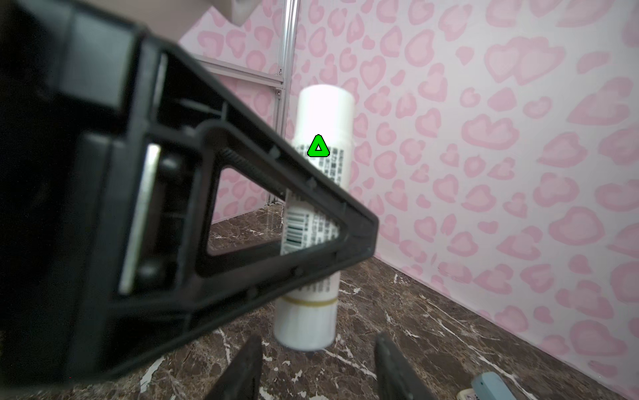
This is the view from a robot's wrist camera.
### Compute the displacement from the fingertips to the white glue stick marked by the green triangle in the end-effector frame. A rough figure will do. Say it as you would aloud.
right zero centimetres; up seven centimetres; forward two centimetres

